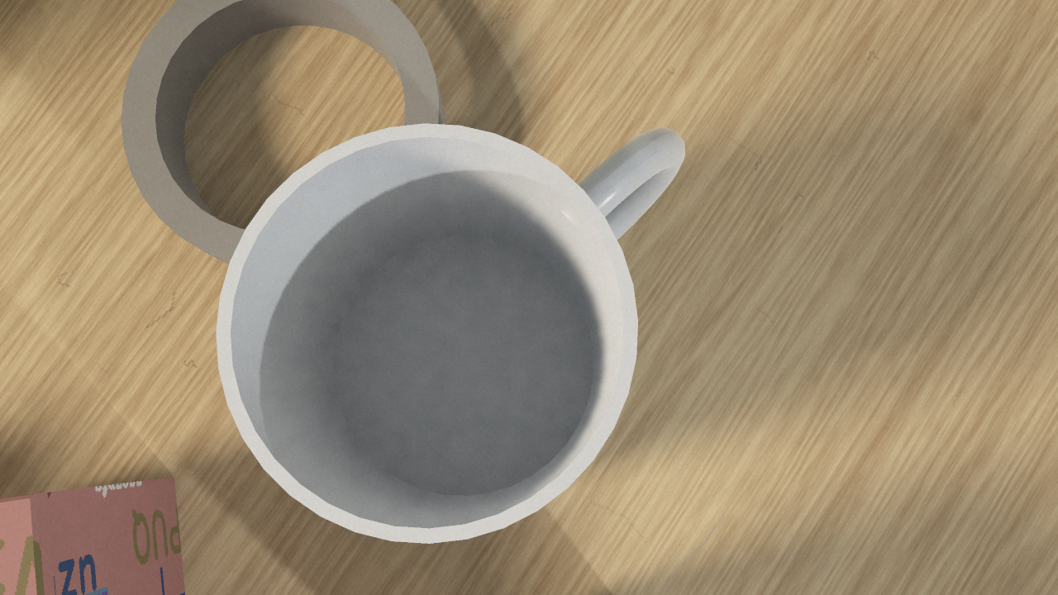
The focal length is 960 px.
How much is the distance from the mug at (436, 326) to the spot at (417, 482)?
5cm
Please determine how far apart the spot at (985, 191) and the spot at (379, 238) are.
20cm
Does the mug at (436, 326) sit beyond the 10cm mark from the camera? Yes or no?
yes
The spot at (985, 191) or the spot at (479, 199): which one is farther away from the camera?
the spot at (985, 191)
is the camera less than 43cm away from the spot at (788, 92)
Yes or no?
yes
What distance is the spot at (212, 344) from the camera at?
31cm
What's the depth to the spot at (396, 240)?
29cm
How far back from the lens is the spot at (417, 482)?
29cm
